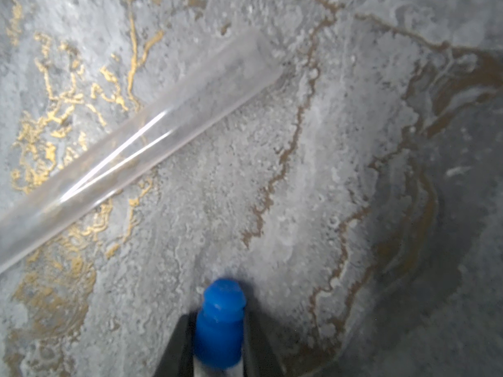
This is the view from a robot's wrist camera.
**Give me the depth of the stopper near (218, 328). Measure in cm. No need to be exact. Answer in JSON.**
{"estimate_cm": 8}

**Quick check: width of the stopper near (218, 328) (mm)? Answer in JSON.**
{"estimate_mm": 15}

